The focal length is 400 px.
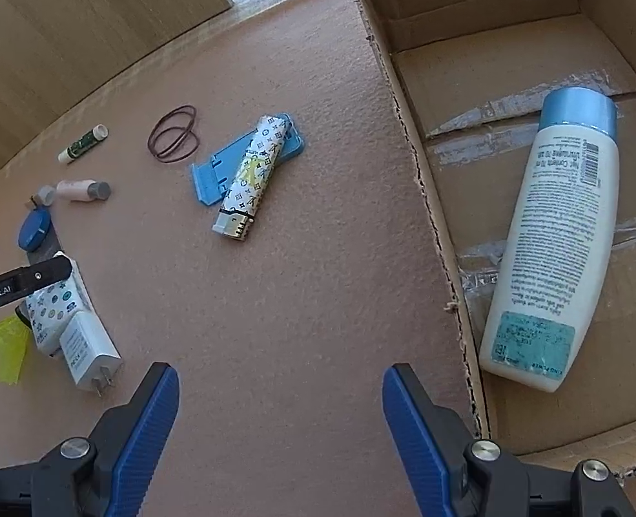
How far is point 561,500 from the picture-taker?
2.43 inches

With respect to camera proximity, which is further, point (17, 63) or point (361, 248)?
point (17, 63)

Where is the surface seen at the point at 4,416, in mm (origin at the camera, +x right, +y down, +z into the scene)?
(-307, 157, 281)

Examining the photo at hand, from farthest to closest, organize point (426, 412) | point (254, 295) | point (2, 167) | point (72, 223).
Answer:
point (2, 167) > point (72, 223) > point (254, 295) > point (426, 412)

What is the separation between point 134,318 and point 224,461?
11.9cm

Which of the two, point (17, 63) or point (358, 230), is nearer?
point (358, 230)

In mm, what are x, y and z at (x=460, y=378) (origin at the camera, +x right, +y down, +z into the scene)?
(65, 53, 166)

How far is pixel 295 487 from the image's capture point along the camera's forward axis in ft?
0.57

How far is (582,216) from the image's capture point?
0.13 m

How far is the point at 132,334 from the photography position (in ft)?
0.81

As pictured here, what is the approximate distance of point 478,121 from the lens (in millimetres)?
200

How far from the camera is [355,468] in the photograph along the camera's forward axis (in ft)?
0.55

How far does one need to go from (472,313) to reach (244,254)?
0.13 m

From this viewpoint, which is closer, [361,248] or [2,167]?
[361,248]

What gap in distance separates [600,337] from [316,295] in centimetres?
14.4

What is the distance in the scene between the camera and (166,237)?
0.27 metres

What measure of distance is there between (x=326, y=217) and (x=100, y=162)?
0.26 meters

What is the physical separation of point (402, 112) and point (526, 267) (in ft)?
0.26

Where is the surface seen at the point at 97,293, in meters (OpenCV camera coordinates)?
(-0.170, 0.027, 0.275)

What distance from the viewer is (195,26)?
0.37 m

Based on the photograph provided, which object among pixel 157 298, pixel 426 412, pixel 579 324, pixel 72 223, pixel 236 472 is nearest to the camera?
pixel 426 412

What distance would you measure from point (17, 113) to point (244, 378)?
0.51 metres

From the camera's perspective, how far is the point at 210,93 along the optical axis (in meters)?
0.31
